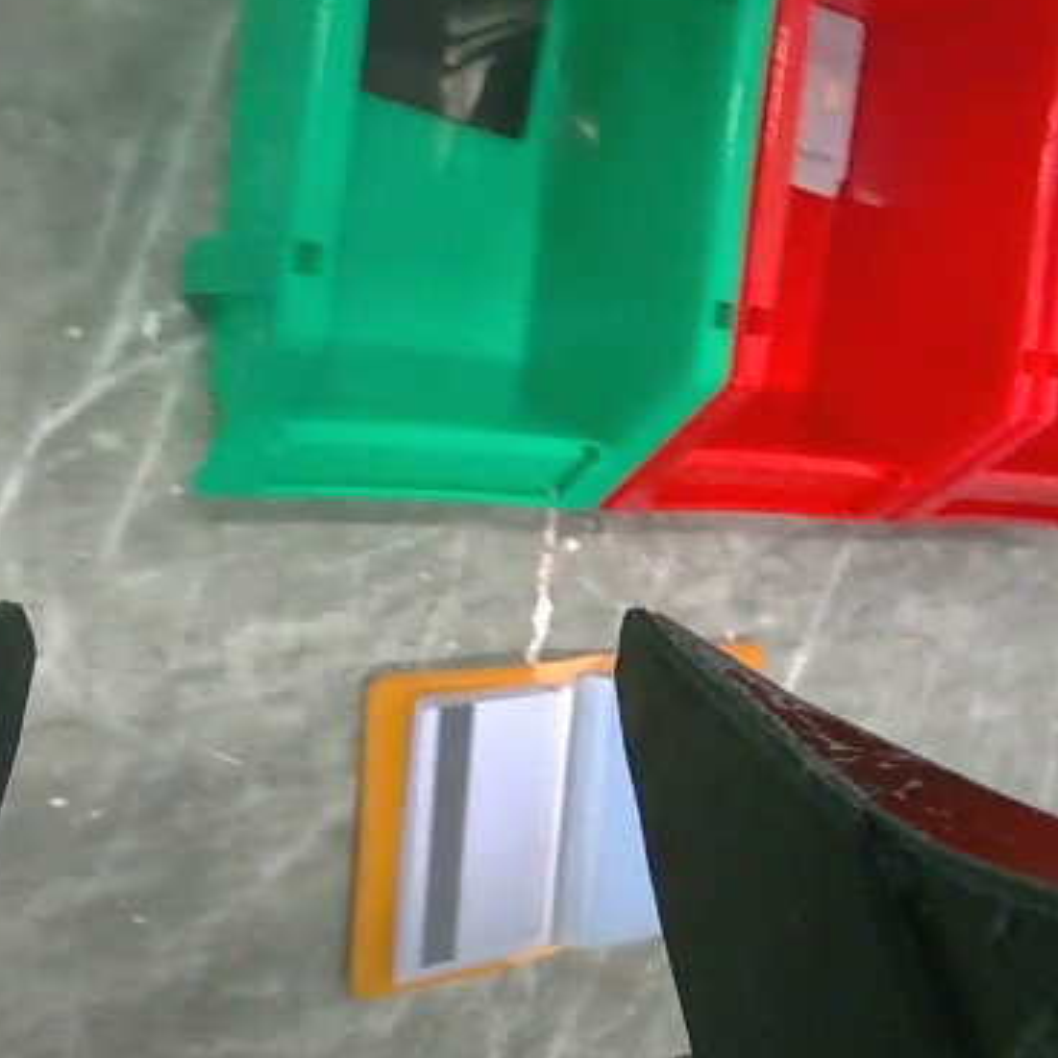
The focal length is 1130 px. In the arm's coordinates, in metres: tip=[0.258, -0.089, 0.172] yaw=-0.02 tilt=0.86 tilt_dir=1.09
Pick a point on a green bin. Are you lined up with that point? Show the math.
Green bin: pixel (468, 283)
Where the gripper would land if lowered straight down: (92, 492)
Error right in the image ~ 0.111 m
Error up in the image ~ 0.056 m
Image right, in the arm's axes = (cos(yaw), sin(yaw)) = (cos(-0.02), sin(-0.02)) = (1.000, -0.020)
Image up, in the arm's axes = (-sin(yaw), cos(yaw)) = (0.020, 1.000)
Move = error right * image right + error up * image up = 0.111 * (1.000, -0.020) + 0.056 * (0.020, 1.000) = (0.112, 0.054) m
Target = tip + move = (0.258, -0.089) + (0.112, 0.054) = (0.370, -0.035) m
Length of the move = sqrt(0.112**2 + 0.054**2) = 0.124 m
Lined up (within 0.02 m)? 0.124 >= 0.02, so no
